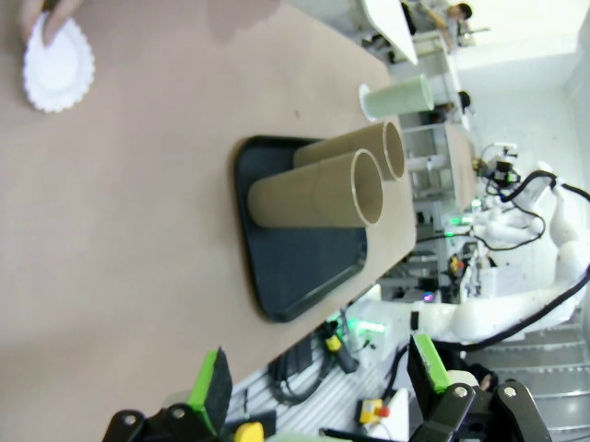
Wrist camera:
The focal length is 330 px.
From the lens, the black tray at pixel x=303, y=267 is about 52.0 centimeters away.
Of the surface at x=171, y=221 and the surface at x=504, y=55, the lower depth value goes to the surface at x=171, y=221.
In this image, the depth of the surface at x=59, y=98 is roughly 24.0 centimeters.
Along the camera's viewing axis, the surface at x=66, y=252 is 24.6 centimeters out.
